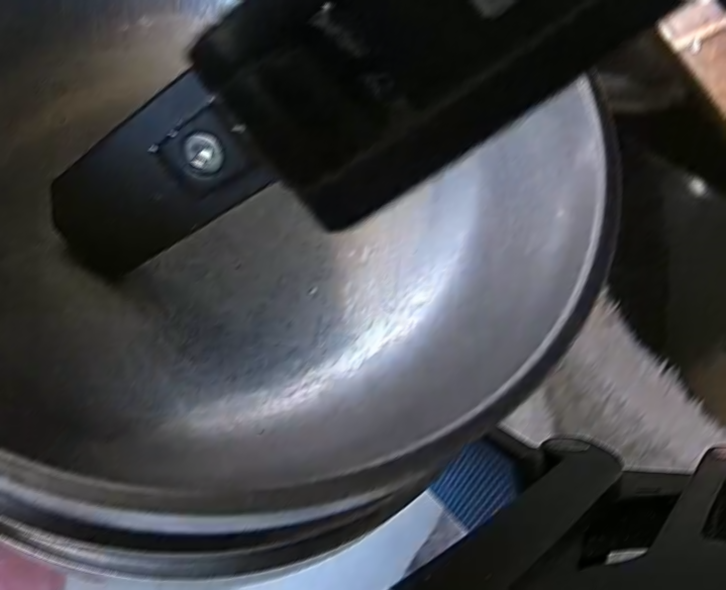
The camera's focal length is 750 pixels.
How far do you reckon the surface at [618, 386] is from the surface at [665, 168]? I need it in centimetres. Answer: 13.1 cm.
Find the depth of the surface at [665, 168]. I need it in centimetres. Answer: 32.9 cm.
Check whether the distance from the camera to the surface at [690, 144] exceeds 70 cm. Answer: No.
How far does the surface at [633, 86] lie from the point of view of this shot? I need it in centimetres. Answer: 35.7 cm.
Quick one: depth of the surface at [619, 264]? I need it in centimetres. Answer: 28.7 cm.
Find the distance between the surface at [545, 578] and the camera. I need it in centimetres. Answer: 7.4 cm.
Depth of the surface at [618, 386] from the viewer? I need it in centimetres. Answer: 24.6 cm.
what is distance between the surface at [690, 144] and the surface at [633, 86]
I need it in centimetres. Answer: 4.2 cm.
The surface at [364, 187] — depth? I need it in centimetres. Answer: 6.3 cm.
